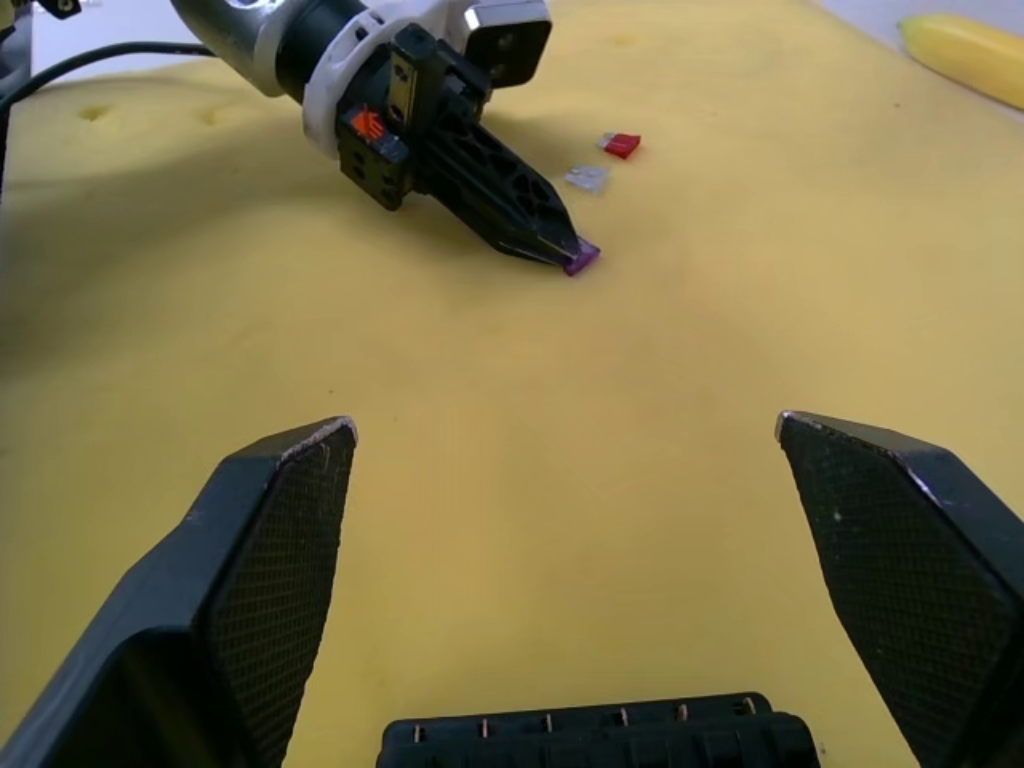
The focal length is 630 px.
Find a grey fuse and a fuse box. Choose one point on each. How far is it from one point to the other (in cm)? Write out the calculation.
Grey fuse: at (586, 180), depth ≈ 29.7 cm
Fuse box: at (597, 738), depth ≈ 13.0 cm
Difference across the image ≈ 16.9 cm
Depth difference = 29.7 - 13.0 = 16.7 cm
Distance = √(difference across the image² + depth difference²) = √(16.9² + 16.7²) = 23.8 cm
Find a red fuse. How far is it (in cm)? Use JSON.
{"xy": [621, 144], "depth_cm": 31.6}
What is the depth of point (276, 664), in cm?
6.9
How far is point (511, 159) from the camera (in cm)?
25.4
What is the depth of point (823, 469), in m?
0.09
